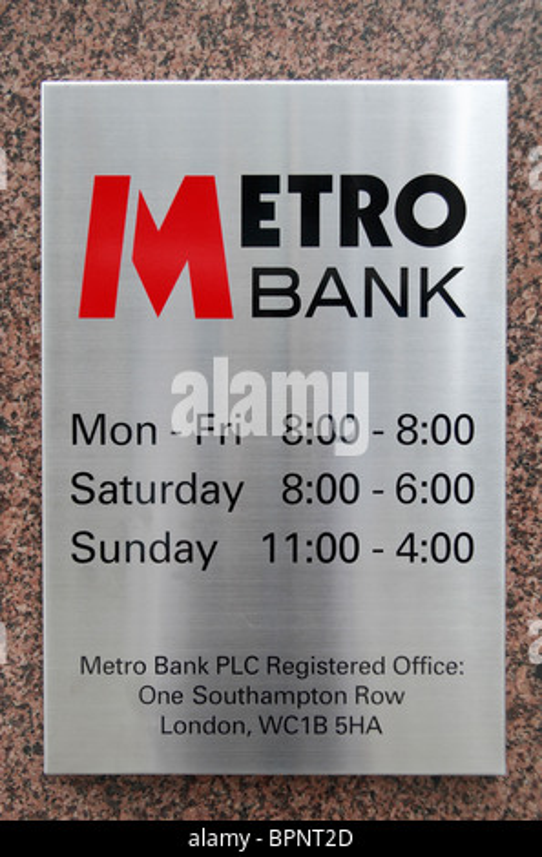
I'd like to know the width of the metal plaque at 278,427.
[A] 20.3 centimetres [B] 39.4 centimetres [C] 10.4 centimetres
B
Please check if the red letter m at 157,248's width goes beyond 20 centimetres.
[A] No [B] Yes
A
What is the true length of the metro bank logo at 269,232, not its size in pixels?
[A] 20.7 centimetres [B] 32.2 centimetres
B
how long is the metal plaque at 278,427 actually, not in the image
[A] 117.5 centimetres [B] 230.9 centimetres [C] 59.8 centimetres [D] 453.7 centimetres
C
